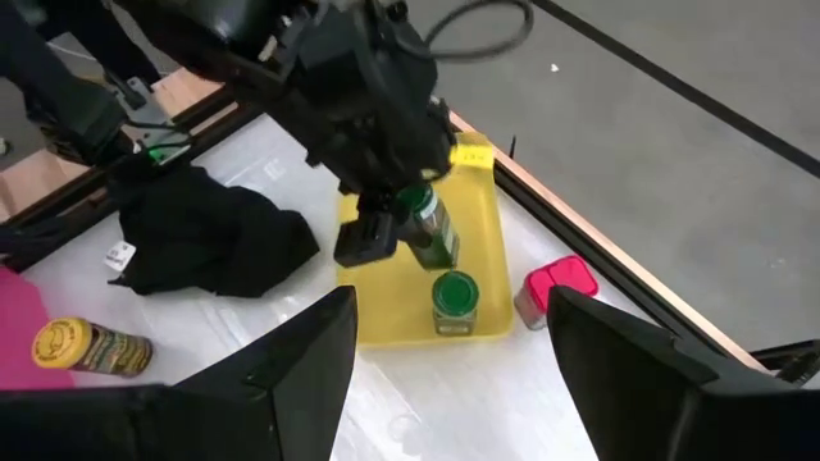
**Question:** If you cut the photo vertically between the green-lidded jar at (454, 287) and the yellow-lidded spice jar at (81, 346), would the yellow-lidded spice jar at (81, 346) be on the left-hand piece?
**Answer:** yes

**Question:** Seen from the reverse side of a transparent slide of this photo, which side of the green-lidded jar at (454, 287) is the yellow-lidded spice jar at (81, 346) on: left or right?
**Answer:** right

